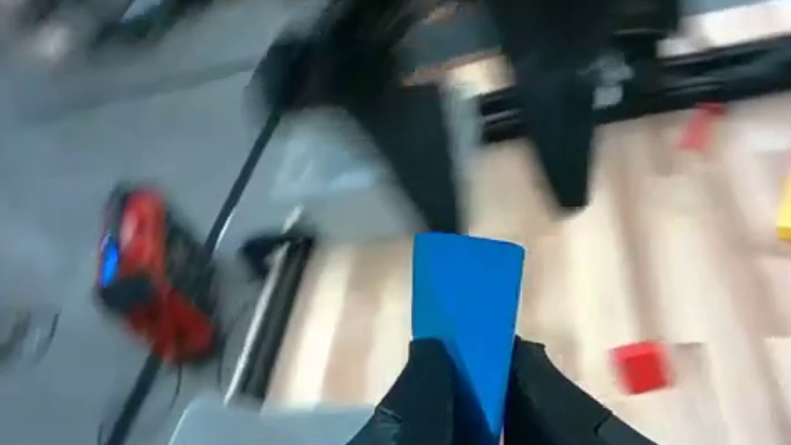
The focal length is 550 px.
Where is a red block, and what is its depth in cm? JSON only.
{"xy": [639, 358], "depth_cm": 39.8}
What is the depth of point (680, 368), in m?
0.391
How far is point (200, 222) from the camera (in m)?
2.217
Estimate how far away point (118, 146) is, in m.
2.921
